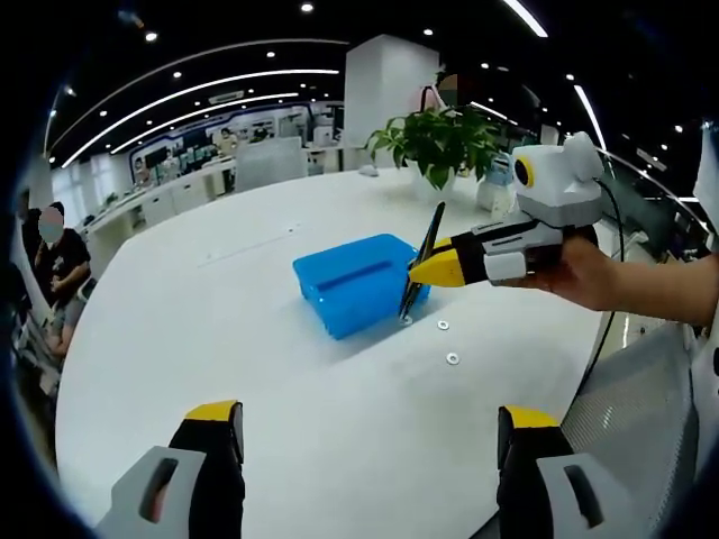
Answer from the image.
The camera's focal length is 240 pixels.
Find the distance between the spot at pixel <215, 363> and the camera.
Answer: About 0.237 metres.
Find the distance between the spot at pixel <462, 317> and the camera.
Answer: About 0.311 metres.
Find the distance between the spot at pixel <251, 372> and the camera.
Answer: About 0.235 metres.
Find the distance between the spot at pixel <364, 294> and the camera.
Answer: About 0.343 metres.
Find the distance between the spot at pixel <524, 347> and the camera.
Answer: About 0.264 metres.
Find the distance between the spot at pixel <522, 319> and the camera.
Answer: About 0.306 metres.
